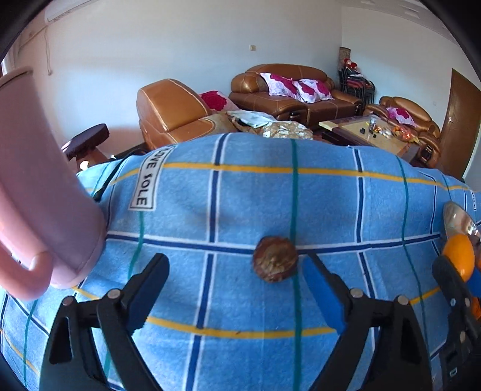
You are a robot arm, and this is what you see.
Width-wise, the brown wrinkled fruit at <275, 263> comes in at 4 cm.
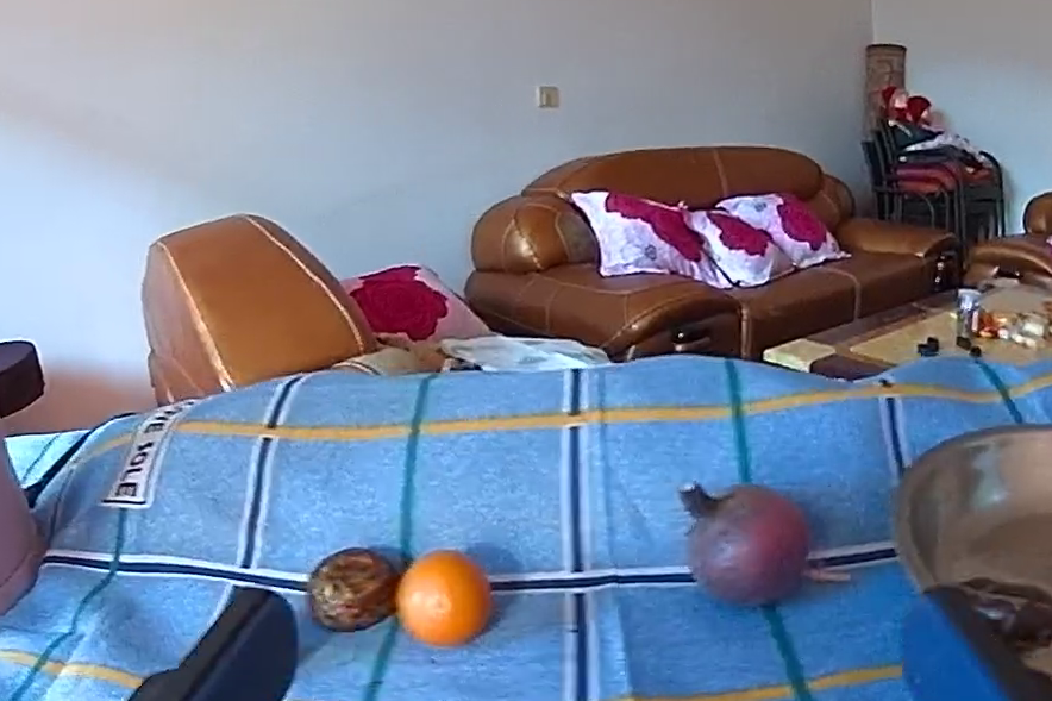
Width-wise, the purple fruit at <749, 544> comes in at 5 cm.
